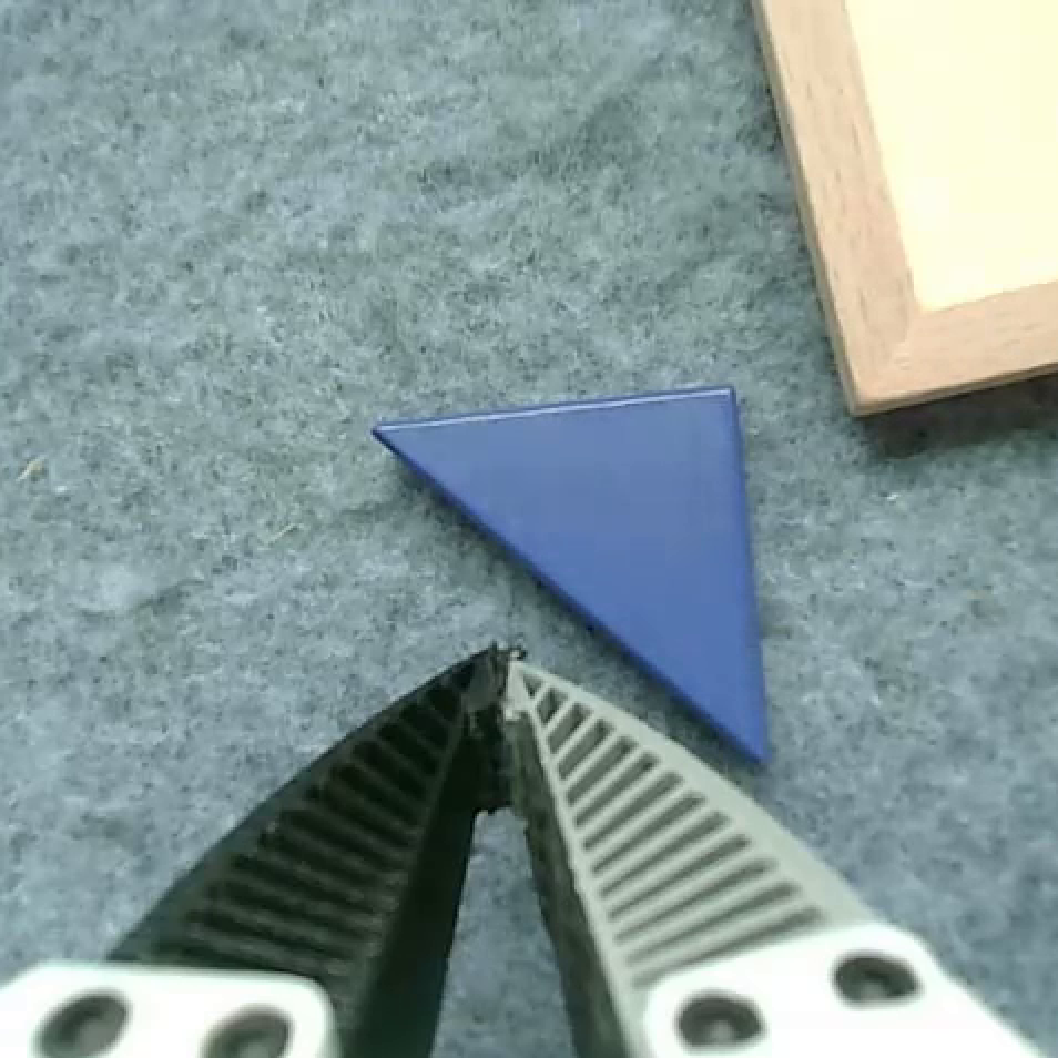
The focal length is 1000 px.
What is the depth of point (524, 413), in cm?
12.5
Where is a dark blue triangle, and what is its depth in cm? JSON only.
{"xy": [626, 522], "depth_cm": 12.2}
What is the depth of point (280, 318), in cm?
14.2
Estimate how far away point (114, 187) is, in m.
0.147
